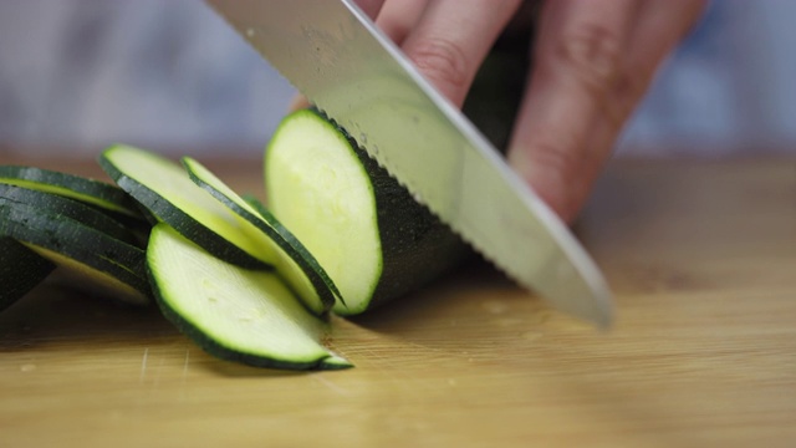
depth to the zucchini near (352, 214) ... 0.29m.
